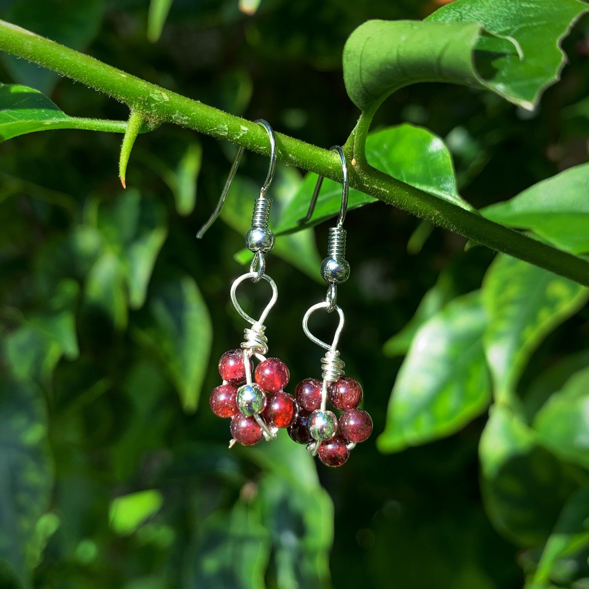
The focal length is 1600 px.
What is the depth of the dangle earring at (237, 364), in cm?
16.6
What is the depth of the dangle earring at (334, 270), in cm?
16.6
